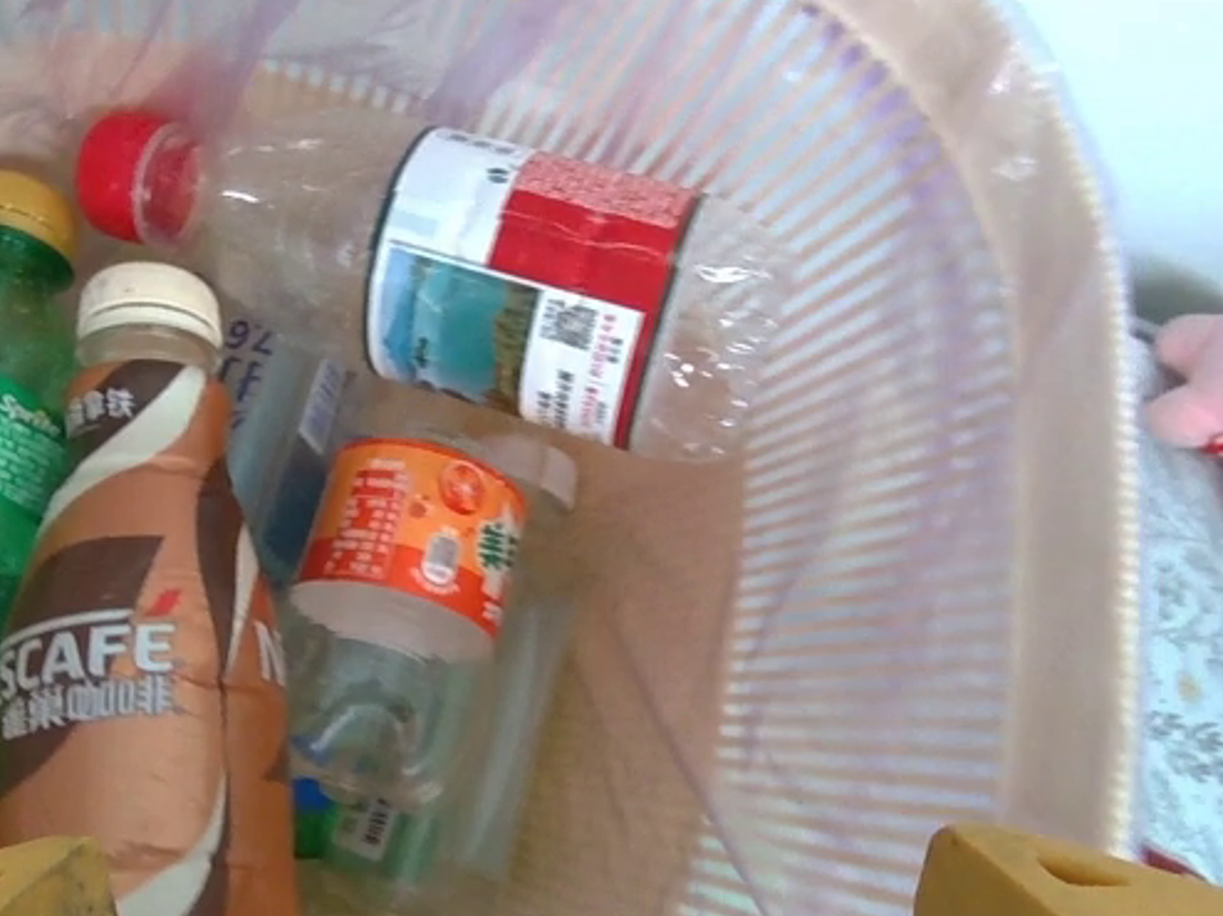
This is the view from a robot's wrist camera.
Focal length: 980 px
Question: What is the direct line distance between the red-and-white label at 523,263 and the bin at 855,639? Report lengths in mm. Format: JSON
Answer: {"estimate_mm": 106}

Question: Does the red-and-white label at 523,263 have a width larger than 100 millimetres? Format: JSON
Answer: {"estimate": false}

